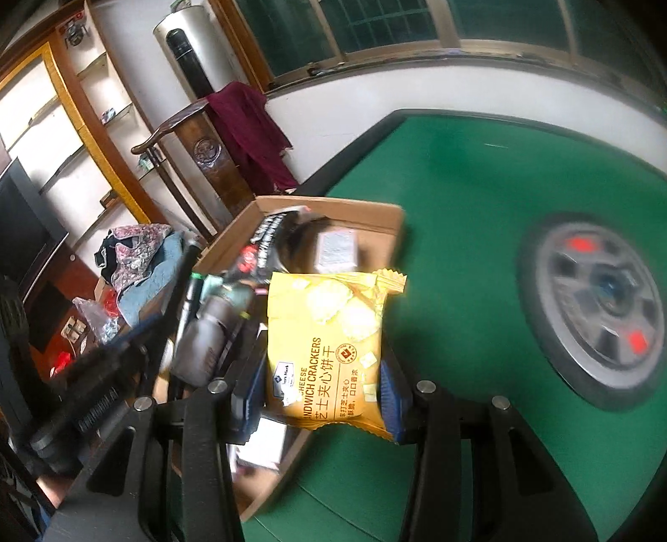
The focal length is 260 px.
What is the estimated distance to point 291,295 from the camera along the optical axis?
0.107 metres

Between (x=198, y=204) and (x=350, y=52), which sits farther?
(x=198, y=204)

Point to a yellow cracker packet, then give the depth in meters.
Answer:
(329, 346), 0.094 meters

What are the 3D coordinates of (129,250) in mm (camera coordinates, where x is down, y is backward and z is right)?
(-105, -974, -981)

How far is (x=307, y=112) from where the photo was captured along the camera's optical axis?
4.455 feet

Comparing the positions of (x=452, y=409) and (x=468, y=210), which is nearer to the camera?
(x=452, y=409)

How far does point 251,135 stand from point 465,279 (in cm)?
84.9

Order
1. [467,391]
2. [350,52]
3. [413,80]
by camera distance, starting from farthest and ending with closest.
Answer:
[350,52], [413,80], [467,391]

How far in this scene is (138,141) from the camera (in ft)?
3.669

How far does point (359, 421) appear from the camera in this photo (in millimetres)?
84

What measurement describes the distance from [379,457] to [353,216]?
0.752 feet

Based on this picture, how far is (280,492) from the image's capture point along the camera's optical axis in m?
0.128

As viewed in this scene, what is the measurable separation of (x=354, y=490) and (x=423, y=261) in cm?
20.1

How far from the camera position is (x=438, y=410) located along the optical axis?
6.4cm

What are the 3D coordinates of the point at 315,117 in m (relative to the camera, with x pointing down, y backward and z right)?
(-0.912, -1.359, -0.097)

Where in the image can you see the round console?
[602,329]

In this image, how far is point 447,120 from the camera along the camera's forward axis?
1.507 feet

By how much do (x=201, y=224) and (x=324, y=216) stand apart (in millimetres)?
743

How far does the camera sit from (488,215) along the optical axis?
0.250m
